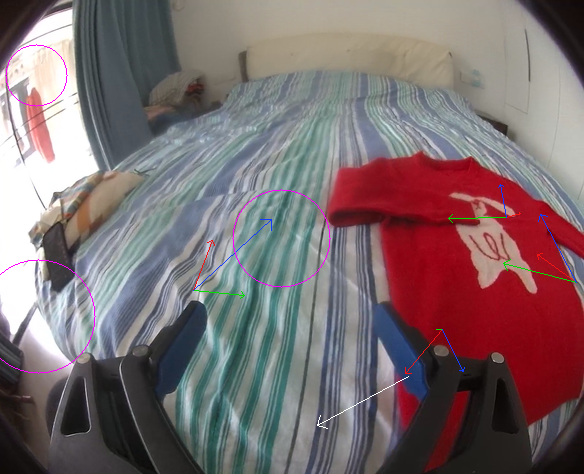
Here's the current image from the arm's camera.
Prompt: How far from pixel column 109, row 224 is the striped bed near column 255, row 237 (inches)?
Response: 15.3

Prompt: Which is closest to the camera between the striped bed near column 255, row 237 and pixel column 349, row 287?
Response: pixel column 349, row 287

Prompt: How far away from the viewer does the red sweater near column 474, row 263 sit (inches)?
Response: 8.0

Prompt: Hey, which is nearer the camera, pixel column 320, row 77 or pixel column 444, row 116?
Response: pixel column 444, row 116

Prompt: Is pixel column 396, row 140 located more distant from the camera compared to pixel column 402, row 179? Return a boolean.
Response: True

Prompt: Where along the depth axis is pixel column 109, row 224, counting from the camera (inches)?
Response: 15.7

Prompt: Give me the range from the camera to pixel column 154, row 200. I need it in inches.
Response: 16.6

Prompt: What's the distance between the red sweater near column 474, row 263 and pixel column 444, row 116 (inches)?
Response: 41.0

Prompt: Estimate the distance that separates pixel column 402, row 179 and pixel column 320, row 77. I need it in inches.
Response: 54.2

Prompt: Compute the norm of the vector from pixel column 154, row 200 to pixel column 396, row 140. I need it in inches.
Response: 23.8

